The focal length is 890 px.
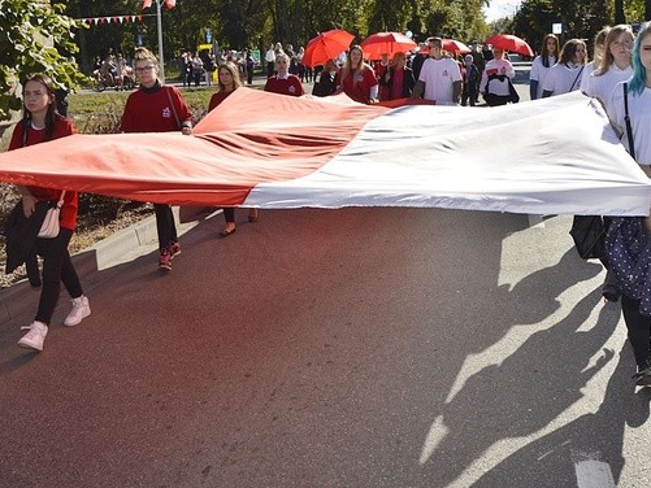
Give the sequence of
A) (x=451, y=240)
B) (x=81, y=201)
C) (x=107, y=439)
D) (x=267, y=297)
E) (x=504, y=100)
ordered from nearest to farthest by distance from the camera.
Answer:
(x=107, y=439) < (x=267, y=297) < (x=451, y=240) < (x=81, y=201) < (x=504, y=100)

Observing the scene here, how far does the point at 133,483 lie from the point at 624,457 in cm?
225

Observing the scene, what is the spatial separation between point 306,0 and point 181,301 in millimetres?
48863

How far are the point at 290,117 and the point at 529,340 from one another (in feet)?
11.7

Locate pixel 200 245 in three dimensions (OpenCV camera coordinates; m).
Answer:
(-1.26, 0.02, 9.04)

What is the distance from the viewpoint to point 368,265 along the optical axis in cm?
792

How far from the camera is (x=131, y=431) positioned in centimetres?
464

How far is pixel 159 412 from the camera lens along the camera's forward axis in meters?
4.88

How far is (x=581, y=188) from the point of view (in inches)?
154

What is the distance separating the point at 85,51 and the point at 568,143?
5809 cm

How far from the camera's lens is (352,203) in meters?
4.48

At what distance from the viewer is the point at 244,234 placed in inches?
374

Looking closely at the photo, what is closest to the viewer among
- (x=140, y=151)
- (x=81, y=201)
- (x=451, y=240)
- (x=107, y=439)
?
(x=107, y=439)

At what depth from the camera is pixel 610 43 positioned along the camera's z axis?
20.9ft

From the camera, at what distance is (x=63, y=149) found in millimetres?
5448

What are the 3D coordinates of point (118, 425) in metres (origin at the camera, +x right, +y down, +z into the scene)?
(-1.09, 0.95, 4.74)

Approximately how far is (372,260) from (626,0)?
2280 inches

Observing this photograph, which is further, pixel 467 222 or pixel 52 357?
pixel 467 222

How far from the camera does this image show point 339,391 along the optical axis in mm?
5035

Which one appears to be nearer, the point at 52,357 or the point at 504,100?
the point at 52,357

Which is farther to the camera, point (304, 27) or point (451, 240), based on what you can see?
point (304, 27)

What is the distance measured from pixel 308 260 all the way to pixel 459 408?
3.67 metres

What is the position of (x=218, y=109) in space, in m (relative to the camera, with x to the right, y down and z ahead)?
(-0.97, -1.22, 8.14)
